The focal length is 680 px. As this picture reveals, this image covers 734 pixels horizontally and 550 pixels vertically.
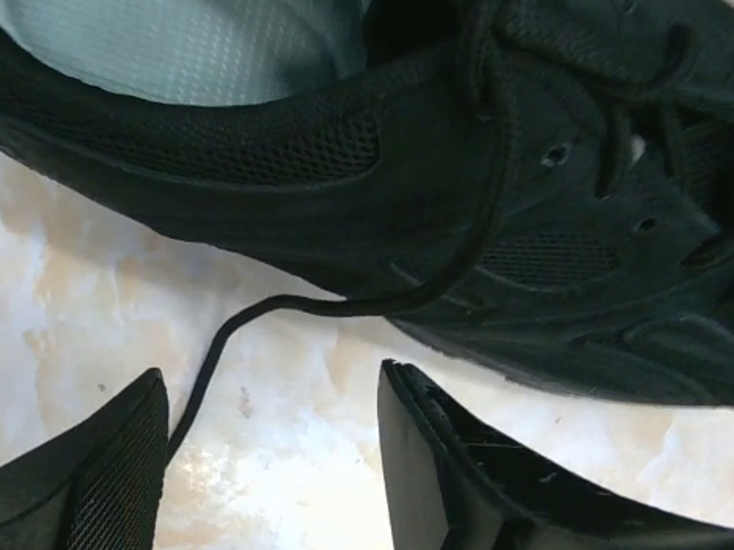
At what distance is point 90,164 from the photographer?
115 millimetres

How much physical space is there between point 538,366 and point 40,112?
12.8 cm

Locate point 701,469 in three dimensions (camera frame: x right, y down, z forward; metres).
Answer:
(0.108, 0.063, 0.233)

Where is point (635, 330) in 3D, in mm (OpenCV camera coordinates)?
(57, 12, 154)

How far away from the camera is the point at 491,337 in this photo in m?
0.16

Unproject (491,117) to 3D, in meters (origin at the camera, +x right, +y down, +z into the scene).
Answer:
(0.018, -0.023, 0.104)

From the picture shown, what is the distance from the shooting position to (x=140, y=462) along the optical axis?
0.328ft

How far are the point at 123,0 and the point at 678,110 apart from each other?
0.11m

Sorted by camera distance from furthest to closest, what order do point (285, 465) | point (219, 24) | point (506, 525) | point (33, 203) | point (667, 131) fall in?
point (285, 465) > point (33, 203) > point (219, 24) > point (667, 131) > point (506, 525)

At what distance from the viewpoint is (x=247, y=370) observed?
208 millimetres

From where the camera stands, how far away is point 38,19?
135 millimetres

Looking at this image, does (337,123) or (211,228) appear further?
(211,228)

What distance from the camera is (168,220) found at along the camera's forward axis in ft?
0.44

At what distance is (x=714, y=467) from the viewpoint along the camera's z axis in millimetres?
234

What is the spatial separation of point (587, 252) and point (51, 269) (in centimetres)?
14.9

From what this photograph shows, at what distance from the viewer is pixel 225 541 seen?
21.6cm

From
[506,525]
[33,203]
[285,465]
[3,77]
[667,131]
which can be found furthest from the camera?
[285,465]

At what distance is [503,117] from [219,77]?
2.69 inches

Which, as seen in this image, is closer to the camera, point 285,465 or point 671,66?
point 671,66

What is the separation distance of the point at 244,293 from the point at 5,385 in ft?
0.27

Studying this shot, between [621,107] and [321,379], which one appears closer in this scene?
[621,107]

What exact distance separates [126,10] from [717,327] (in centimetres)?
14.2

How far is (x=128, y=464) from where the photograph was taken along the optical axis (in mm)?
92
